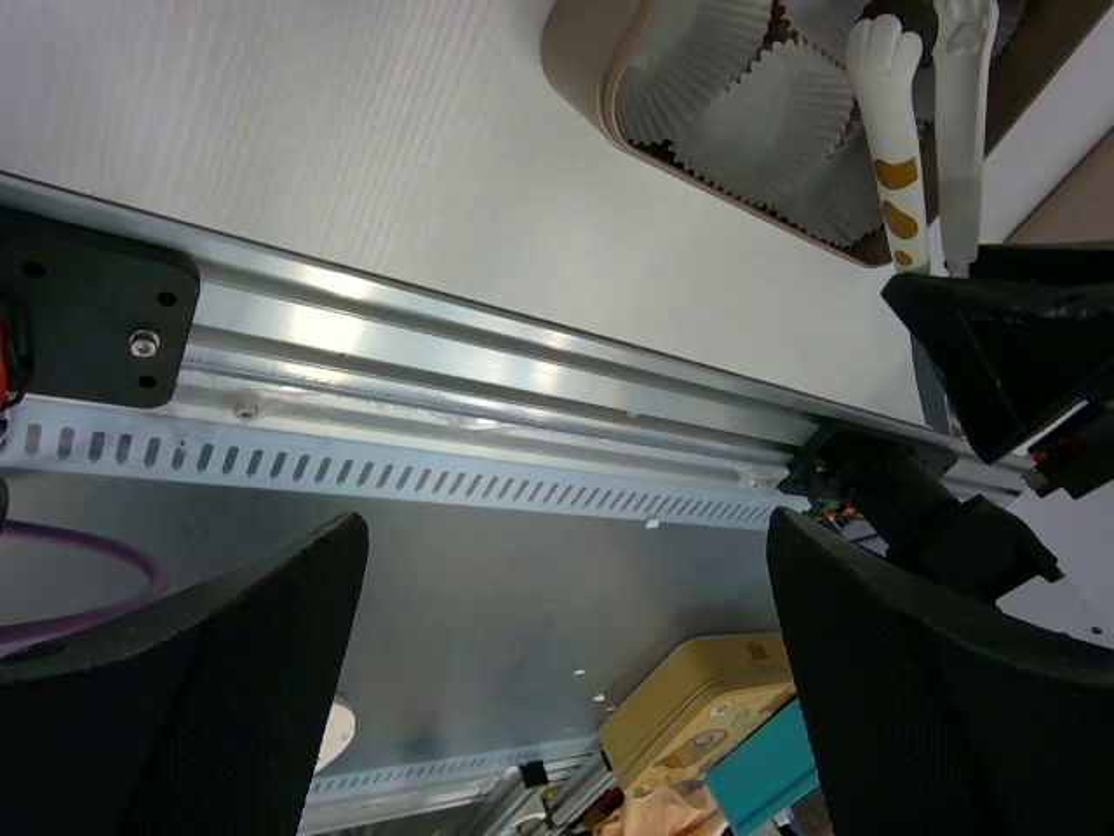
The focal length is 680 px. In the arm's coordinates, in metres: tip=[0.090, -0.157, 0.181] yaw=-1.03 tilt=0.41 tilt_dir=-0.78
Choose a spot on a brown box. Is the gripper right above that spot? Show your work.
Brown box: pixel (589, 42)
Where the gripper would land: (392, 182)
Offset right in the image ≈ 0.066 m
Offset up in the image ≈ 0.052 m
Image right, in the arm's axes = (cos(yaw), sin(yaw)) = (cos(-1.03), sin(-1.03)) = (0.515, -0.857)
Image up, in the arm's axes = (-sin(yaw), cos(yaw)) = (0.857, 0.515)
Move = offset right · image right + offset up · image up = 0.066 · (0.515, -0.857) + 0.052 · (0.857, 0.515) = (0.079, -0.030) m
New position = tip + move = (0.090, -0.157) + (0.079, -0.030) = (0.169, -0.187) m
Distance to move = √(0.079² + (-0.030)²) = 0.085 m
Lined up (within 0.02 m)? 0.085 ≥ 0.02, so no
